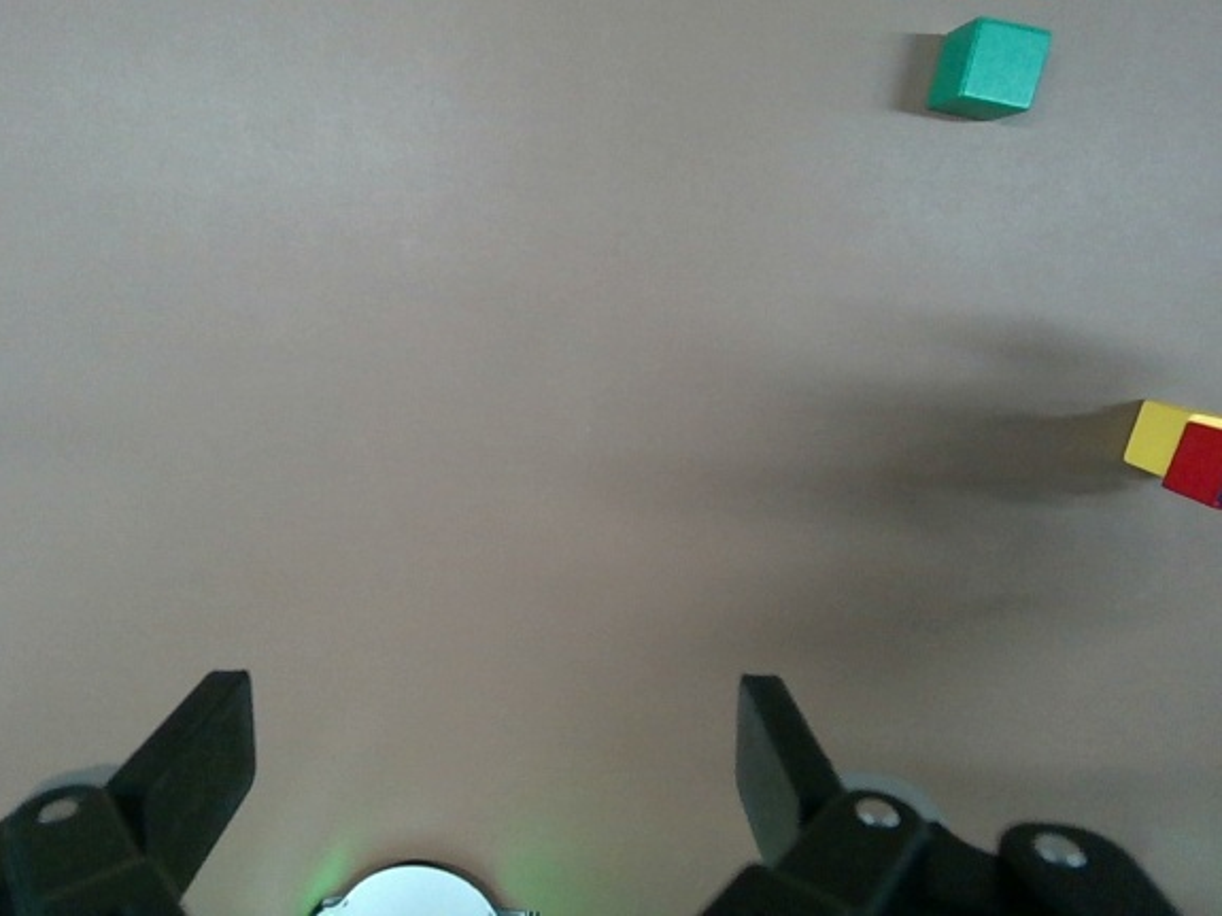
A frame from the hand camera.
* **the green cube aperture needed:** 0.068 metres
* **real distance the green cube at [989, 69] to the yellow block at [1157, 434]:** 0.297 metres
